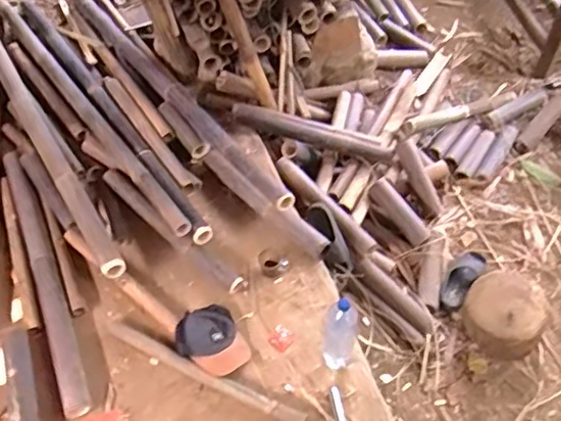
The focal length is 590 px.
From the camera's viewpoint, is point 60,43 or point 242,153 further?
point 60,43

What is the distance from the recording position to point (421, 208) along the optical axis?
7.561ft

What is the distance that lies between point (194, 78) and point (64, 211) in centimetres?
71.9

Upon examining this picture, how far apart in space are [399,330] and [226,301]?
0.603 m

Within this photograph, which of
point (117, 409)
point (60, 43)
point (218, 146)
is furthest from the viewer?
point (60, 43)

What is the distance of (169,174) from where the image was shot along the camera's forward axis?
2005 millimetres

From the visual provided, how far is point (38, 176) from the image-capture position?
6.808 ft

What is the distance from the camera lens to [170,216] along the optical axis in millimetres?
1899

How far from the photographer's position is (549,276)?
84.43 inches

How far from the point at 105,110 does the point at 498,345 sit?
1.634m

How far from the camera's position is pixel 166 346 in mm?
1785

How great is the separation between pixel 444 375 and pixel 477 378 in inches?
4.50

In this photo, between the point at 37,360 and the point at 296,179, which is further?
the point at 296,179

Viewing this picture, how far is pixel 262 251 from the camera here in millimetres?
1906

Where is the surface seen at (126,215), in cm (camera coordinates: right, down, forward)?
(-52.1, 1.6, 198.8)

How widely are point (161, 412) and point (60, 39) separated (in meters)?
1.635

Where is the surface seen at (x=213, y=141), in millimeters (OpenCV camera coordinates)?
(-239, -246, 2093)

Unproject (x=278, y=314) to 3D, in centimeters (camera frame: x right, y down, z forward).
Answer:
(-0.5, 32.2, 182.3)

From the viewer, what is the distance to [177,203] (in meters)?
1.913

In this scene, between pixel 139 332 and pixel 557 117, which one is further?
pixel 557 117

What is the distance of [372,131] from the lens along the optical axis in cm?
245.4

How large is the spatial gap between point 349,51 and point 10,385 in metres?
1.778

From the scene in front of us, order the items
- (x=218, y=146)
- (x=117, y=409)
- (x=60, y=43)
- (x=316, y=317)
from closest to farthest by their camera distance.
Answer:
1. (x=117, y=409)
2. (x=316, y=317)
3. (x=218, y=146)
4. (x=60, y=43)
